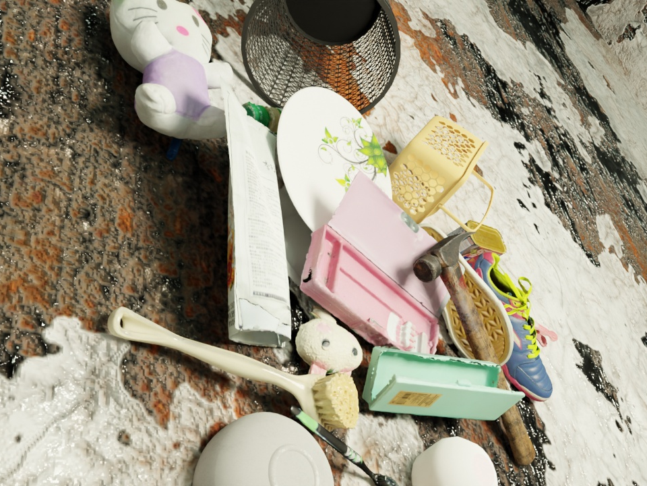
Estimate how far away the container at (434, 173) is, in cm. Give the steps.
Opposite edges: (435, 116), (473, 230)
Actual size across the line of sight ~ 19.1 cm
Size in the image = sqrt((473 - 435)**2 + (230 - 116)**2) = 120 px
Focal length ~ 620 px
Depth = focal length * actual size / size in the image = 620 * 19.1 / 120 = 98.7 cm
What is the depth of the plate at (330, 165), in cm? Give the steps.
Opposite edges: (288, 98), (335, 210)
Actual size across the line of sight ~ 16.2 cm
Size in the image = sqrt((335 - 288)**2 + (210 - 98)**2) = 121 px
Depth = focal length * actual size / size in the image = 620 * 16.2 / 121 = 83.0 cm
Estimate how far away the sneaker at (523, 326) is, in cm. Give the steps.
Opposite edges: (491, 252), (542, 401)
Actual size across the line of sight ~ 24.0 cm
Size in the image = sqrt((542 - 491)**2 + (401 - 252)**2) = 157 px
Depth = focal length * actual size / size in the image = 620 * 24.0 / 157 = 94.8 cm
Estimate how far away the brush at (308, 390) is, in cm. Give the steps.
Opposite edges: (109, 333), (358, 406)
Actual size across the line of sight ~ 25.1 cm
Size in the image = sqrt((358 - 109)**2 + (406 - 333)**2) = 259 px
Depth = focal length * actual size / size in the image = 620 * 25.1 / 259 = 60.1 cm
